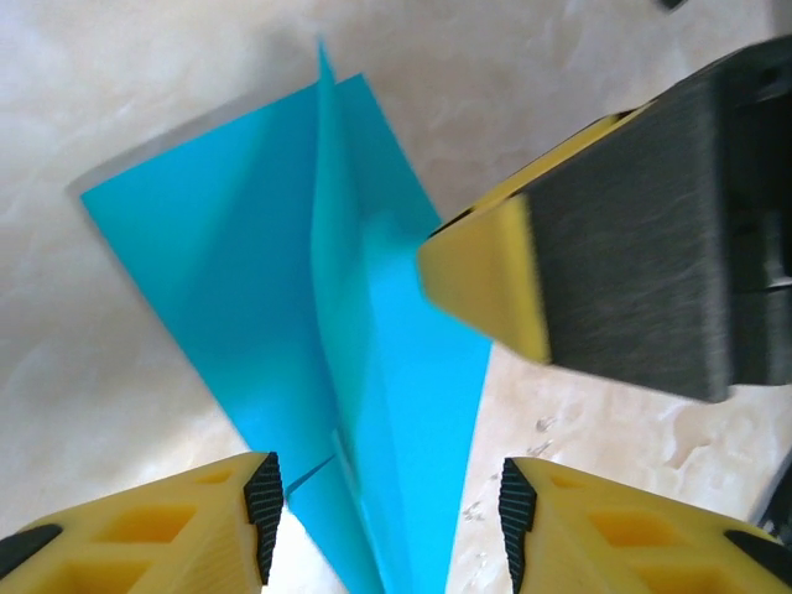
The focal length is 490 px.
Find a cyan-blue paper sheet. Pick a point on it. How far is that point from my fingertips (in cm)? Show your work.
Where the fingertips would meet: at (392, 478), depth ≈ 9.4 cm
Cyan-blue paper sheet: at (267, 235), depth ≈ 15.1 cm
Forward = object depth − fingertip depth = 15.1 − 9.4 = 5.7 cm
Right of the fingertips ≈ -3.8 cm
Down from the fingertips ≈ -5.5 cm
Distance = √(forward² + right² + down²) = √(5.7² + (-3.8)² + (-5.5)²) = 8.8 cm
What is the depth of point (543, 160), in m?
0.140
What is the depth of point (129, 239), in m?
0.135
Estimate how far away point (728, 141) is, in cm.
8.4
